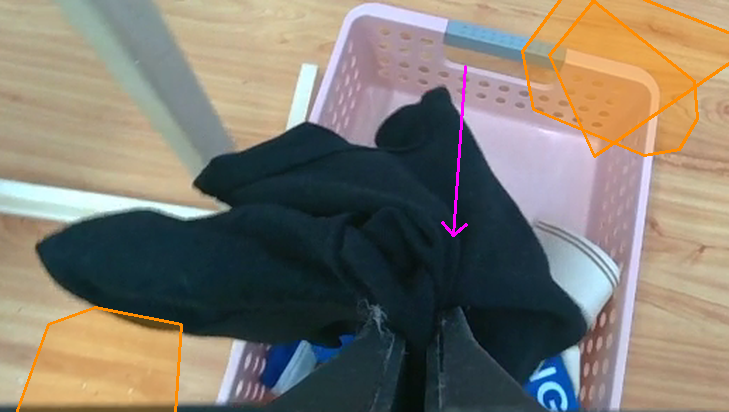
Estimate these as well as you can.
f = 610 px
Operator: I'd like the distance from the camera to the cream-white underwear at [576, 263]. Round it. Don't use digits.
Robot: Thirty-four centimetres.
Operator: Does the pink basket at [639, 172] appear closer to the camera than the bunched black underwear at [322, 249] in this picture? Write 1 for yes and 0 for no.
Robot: 0
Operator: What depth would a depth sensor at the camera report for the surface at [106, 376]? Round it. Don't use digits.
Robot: Forty-one centimetres.
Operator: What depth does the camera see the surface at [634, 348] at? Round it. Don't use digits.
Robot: Forty centimetres.
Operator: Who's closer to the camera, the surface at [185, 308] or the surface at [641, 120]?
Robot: The surface at [185, 308].
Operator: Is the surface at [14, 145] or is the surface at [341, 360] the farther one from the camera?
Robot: The surface at [14, 145].
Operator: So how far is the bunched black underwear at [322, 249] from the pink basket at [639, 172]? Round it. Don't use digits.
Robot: Twenty-eight centimetres.
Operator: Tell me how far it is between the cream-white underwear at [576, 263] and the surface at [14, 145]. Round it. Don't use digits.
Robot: Forty centimetres.
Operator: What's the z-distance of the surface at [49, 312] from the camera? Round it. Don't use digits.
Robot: Forty-three centimetres.
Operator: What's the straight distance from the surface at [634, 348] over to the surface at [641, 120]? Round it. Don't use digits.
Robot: Sixteen centimetres.
